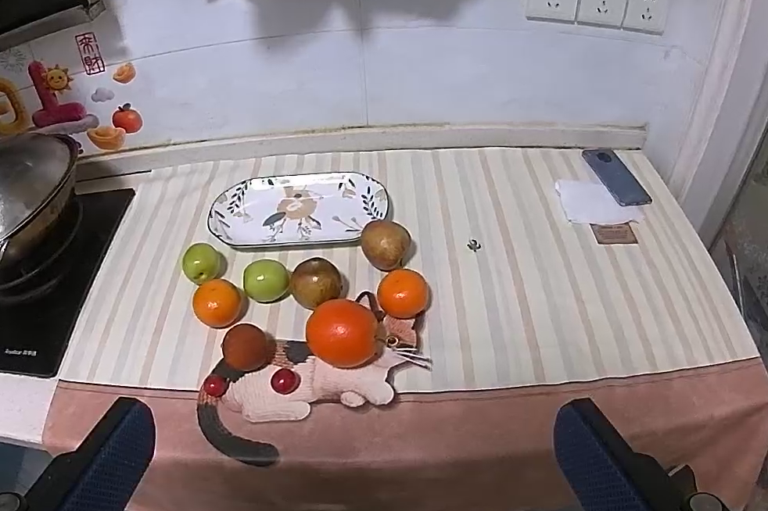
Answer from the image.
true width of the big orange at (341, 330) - 79 millimeters.
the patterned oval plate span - 275 millimeters.
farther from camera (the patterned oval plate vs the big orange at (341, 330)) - The patterned oval plate.
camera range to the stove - 626 millimeters.
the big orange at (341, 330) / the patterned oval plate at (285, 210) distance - 288 millimeters.
